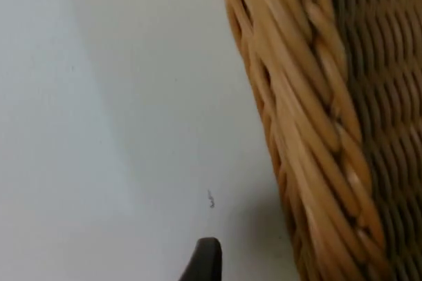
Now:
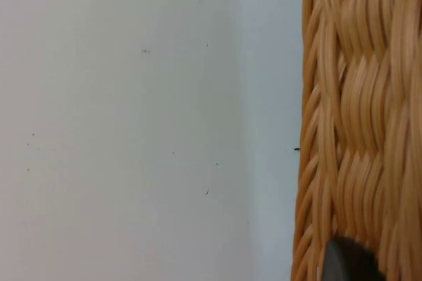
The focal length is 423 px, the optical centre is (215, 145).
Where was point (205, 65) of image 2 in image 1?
out of view
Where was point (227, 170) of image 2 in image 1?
out of view
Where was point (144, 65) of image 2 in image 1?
out of view
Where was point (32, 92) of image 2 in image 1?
out of view
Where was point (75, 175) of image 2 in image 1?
out of view
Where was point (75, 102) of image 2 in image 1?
out of view
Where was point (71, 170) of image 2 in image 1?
out of view
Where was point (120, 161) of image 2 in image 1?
out of view
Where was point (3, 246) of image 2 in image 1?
out of view
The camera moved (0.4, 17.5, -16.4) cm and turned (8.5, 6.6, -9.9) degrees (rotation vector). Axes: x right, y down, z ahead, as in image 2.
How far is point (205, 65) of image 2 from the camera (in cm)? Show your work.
Same point in image 1: out of view, so can't triangulate
Estimated depth ~ 33.8 cm
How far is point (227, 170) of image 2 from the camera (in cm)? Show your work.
Same point in image 1: out of view, so can't triangulate
Estimated depth ~ 34.4 cm
